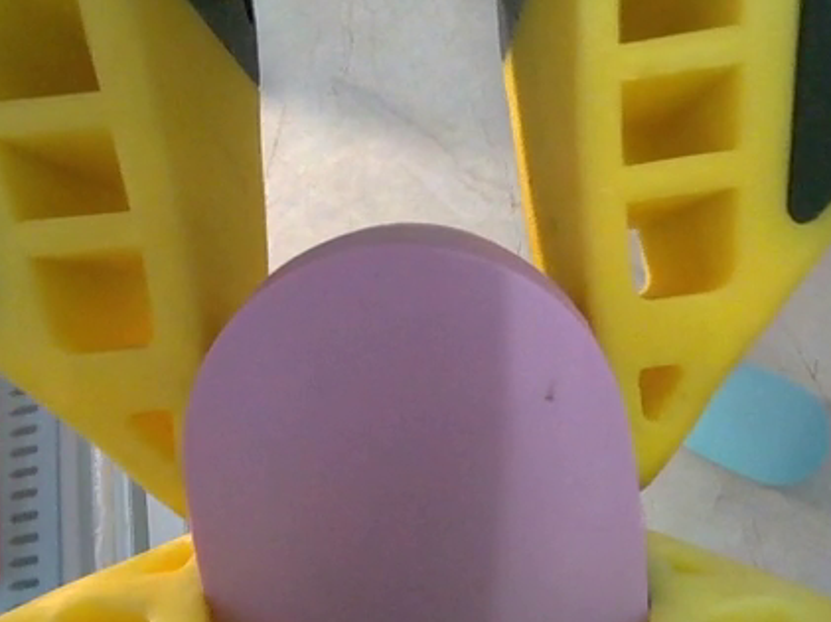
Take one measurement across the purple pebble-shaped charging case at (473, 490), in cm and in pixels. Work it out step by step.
Physical size: about 3.9 cm
Edges: (188, 509), (637, 480)
Size in pixels = sqrt((637 - 188)^2 + (509 - 480)^2) = 450 px
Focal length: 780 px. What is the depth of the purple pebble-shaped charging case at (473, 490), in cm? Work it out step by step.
Distance = focal length * physical size / size in pixels = 780 * 3.9 / 450 = 6.8 cm
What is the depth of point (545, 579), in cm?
6.6
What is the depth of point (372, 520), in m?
0.066
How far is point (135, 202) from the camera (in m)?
0.070
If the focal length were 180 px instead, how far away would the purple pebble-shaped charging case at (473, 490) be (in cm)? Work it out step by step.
Distance = focal length * physical size / size in pixels = 180 * 3.9 / 450 = 1.6 cm
